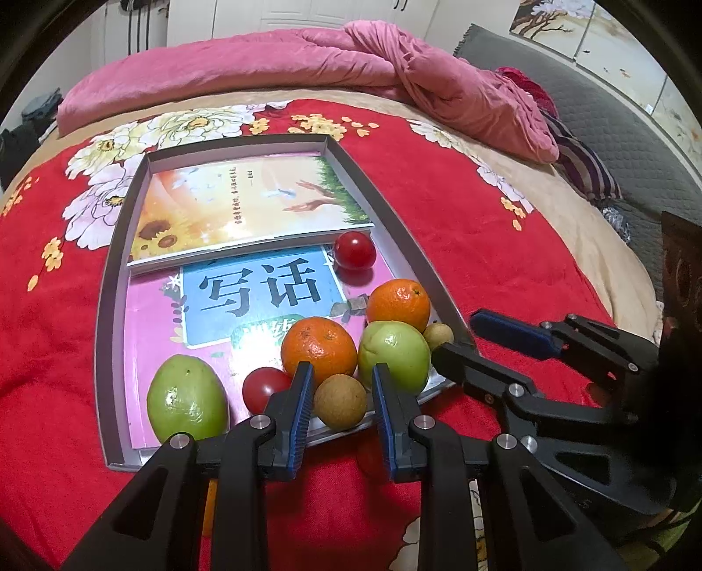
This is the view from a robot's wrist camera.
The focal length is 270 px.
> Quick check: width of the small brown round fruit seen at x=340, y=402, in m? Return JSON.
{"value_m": 0.025}
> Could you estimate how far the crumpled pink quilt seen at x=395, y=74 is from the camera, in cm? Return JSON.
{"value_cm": 54.5}
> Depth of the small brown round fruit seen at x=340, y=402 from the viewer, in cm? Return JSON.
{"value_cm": 11.2}
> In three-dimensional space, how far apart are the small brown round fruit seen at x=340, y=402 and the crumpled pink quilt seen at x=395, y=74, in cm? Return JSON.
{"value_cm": 80.9}
